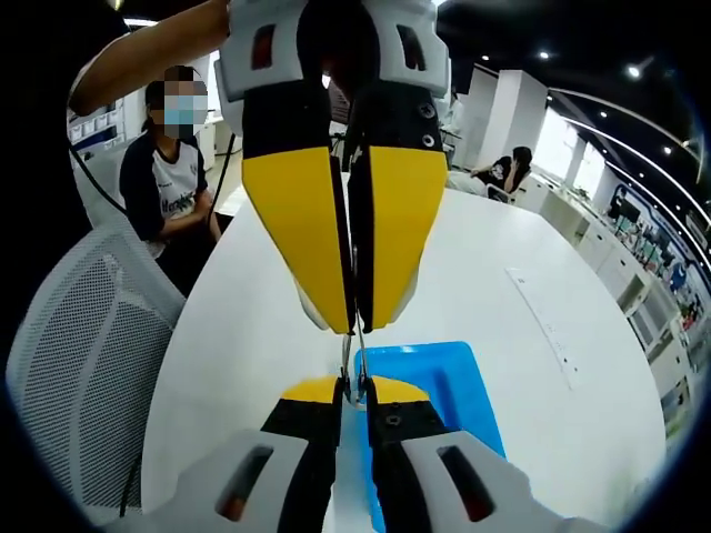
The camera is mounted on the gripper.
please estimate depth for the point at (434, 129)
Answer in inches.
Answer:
2.1 inches
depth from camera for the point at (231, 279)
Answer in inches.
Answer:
12.2 inches
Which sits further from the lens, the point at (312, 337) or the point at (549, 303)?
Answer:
the point at (549, 303)
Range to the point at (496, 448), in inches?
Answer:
5.4 inches
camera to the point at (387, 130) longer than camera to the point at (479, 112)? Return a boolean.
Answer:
false
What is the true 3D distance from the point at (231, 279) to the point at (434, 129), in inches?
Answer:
13.1 inches
